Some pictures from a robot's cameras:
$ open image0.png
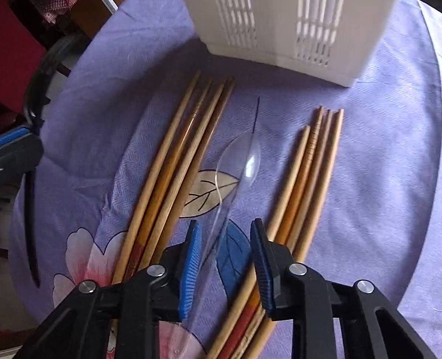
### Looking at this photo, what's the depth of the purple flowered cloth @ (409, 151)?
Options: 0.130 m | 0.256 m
0.130 m

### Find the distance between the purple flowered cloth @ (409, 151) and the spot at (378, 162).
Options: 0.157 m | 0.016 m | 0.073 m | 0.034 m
0.034 m

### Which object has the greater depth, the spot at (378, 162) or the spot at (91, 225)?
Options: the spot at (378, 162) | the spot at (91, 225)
the spot at (91, 225)

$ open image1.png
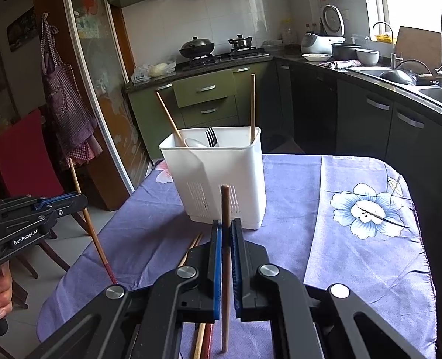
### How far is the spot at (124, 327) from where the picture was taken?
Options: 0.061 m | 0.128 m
0.061 m

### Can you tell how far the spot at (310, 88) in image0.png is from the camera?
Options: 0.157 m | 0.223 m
0.157 m

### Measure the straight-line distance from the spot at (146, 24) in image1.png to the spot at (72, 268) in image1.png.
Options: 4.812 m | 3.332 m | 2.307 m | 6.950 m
2.307 m

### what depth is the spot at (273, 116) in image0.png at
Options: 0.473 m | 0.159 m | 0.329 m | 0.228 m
0.159 m

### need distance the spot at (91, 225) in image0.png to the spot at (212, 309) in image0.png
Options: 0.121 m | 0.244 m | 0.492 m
0.121 m

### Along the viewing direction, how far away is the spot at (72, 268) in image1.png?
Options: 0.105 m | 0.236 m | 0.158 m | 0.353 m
0.353 m

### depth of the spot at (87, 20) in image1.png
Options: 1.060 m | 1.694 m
1.060 m

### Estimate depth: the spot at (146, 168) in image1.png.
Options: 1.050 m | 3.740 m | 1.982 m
1.982 m

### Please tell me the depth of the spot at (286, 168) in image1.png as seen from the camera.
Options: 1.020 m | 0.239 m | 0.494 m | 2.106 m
0.494 m

